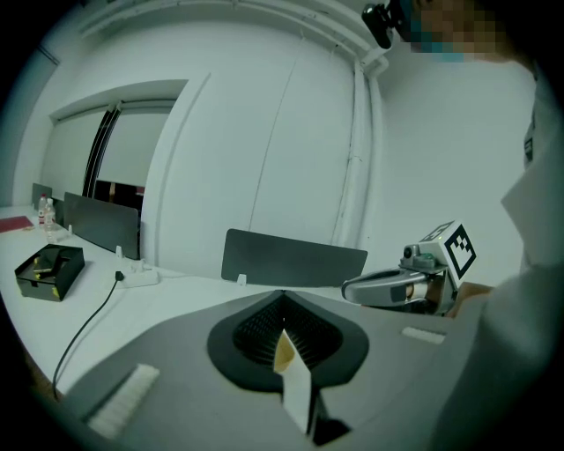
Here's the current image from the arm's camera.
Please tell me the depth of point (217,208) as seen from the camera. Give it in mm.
about 603 mm

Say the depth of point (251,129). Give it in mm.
about 599 mm

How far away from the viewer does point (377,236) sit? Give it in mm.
about 772 mm

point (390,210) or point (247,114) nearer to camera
point (247,114)

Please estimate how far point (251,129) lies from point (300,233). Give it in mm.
about 624 mm

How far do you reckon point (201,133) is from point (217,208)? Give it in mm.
about 399 mm

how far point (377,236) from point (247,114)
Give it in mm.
about 1076 mm

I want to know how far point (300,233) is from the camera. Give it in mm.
about 743 mm

